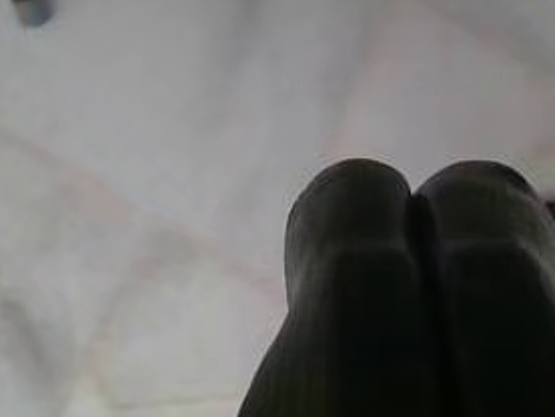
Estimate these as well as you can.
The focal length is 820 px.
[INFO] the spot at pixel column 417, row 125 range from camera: 63.7cm
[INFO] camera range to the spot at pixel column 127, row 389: 70.7cm
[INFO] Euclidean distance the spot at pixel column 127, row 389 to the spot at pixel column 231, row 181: 19.4cm
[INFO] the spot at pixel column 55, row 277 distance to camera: 71.5cm
